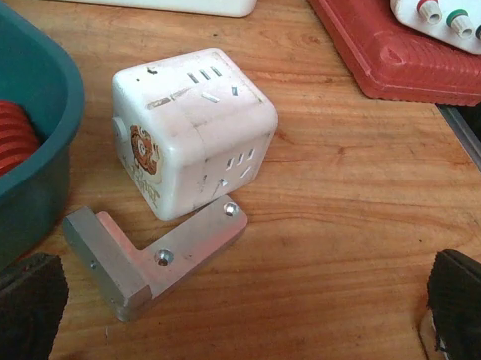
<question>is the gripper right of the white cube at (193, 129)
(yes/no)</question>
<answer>Yes.</answer>
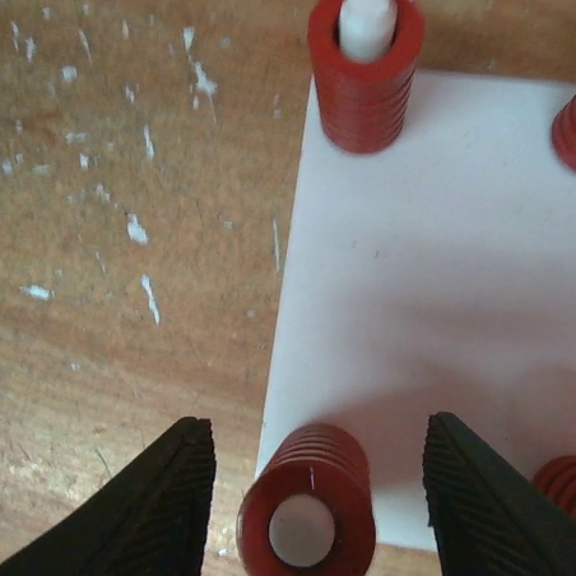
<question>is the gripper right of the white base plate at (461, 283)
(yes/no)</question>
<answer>No.</answer>
